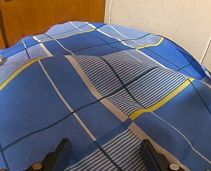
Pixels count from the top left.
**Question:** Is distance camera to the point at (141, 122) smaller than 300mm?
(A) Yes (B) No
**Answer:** A

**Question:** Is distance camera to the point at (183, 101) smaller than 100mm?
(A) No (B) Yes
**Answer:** A

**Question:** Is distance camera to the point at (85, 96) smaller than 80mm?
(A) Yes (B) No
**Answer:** B

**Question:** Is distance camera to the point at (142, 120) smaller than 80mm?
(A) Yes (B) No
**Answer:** B

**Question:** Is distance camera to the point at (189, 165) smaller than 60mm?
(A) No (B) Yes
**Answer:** A

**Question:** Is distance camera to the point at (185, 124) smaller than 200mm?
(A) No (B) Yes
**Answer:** B

